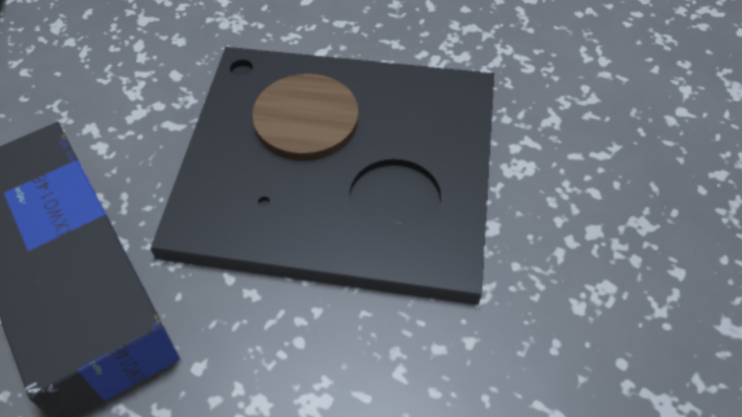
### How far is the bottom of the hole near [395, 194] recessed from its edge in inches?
0.2 inches.

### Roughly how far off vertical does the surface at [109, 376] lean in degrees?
0°.

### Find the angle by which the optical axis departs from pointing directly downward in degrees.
34°.

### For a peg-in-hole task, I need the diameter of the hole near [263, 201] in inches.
0.2 inches.

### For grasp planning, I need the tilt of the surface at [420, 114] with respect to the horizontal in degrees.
0°.

